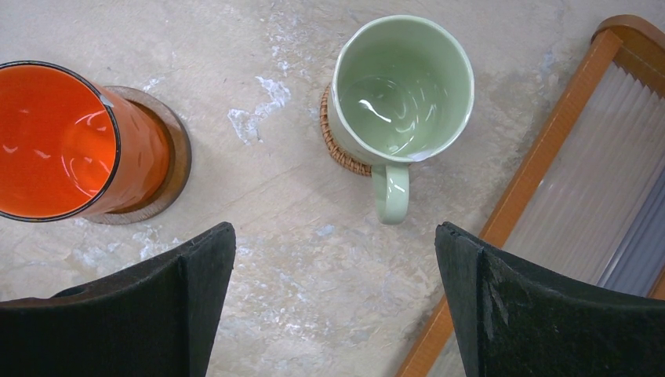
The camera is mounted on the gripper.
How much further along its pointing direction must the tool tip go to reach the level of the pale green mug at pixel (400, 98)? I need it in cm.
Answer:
The pale green mug at pixel (400, 98): 16.0 cm.
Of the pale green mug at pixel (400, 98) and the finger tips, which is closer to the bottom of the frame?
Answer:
The finger tips are closer to the bottom edge than the pale green mug at pixel (400, 98).
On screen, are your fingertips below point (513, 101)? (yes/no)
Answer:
Yes.
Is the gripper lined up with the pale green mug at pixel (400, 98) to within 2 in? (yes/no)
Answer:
no
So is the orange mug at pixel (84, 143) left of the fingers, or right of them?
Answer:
Confirmed: left.
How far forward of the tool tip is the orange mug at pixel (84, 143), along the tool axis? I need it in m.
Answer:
Around 0.109 m to go.
